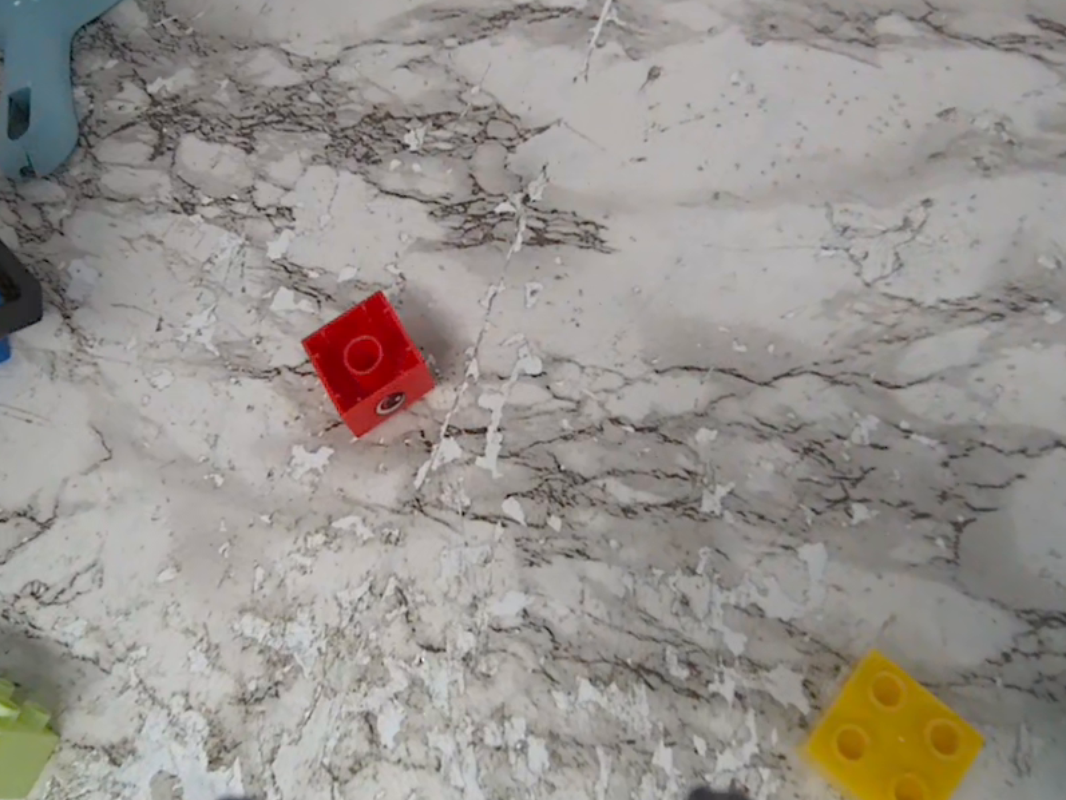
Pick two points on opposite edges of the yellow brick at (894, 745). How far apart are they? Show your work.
Real size: about 3.2 cm
Edge pixels: (853, 797), (935, 696)
Apparent size = sqrt((935 - 853)^2 + (797 - 696)^2) = 130 px
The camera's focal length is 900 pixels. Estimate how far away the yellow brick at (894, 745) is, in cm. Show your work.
Distance from the camera = focal length * real size / apparent size = 900 * 3.2 / 130 = 22.2 cm
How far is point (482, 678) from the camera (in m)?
0.271
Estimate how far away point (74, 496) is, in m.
0.318
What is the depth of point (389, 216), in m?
0.343
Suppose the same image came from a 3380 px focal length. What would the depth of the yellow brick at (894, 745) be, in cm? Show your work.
Distance from the camera = focal length * real size / apparent size = 3380 * 3.2 / 130 = 83.2 cm
